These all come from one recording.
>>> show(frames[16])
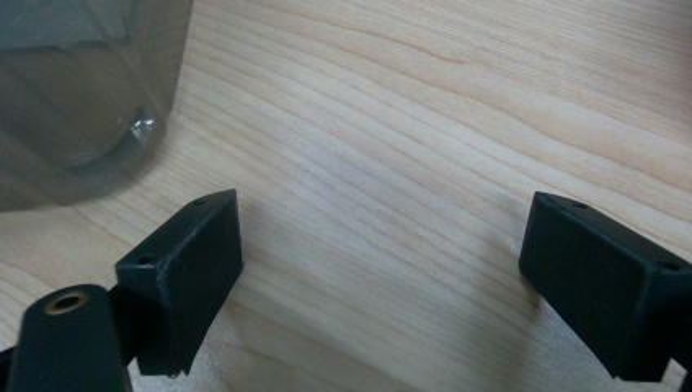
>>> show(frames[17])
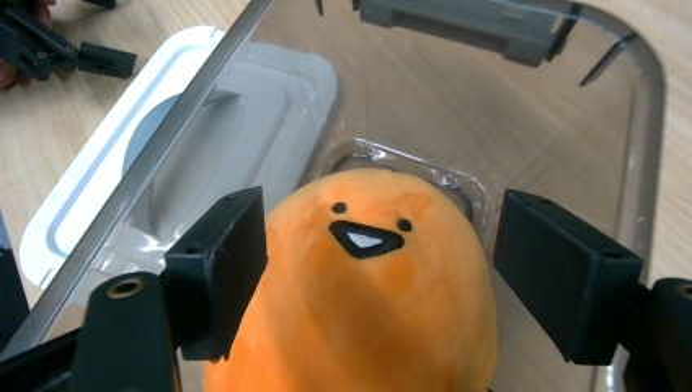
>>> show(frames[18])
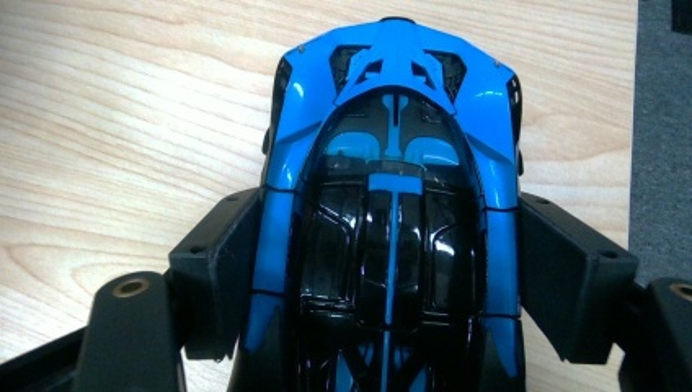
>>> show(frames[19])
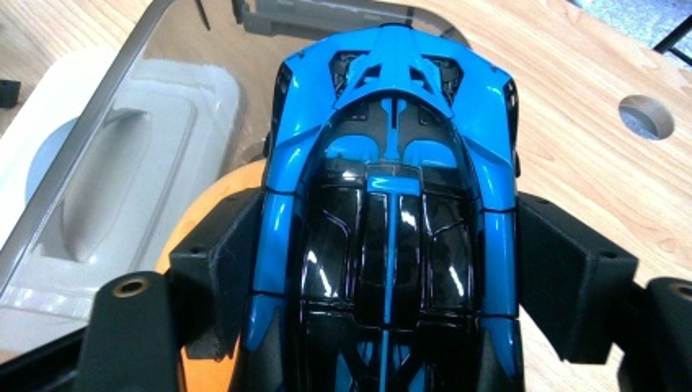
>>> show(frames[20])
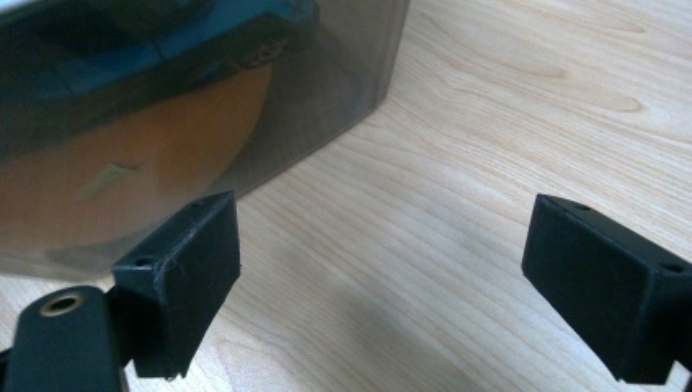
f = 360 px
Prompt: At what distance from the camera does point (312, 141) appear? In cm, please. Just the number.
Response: 18.2

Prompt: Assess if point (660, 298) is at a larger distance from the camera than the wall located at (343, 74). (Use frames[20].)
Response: No.

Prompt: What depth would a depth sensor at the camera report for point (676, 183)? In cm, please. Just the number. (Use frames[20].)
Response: 16.9

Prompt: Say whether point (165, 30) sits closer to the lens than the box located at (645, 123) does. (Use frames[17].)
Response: No.

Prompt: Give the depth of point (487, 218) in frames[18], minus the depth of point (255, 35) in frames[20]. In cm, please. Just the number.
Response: -3.6

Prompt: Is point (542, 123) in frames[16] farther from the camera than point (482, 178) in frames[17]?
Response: No.

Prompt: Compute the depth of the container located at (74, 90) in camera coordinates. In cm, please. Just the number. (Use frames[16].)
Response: 13.0

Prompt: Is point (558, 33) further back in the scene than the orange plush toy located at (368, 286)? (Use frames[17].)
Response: Yes.

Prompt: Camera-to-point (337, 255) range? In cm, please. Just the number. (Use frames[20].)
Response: 16.2

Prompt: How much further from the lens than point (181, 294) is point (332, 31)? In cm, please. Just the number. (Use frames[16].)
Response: 8.4

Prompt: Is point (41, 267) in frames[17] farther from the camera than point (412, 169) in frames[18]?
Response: Yes.

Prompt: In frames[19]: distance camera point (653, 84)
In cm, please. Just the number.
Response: 34.1

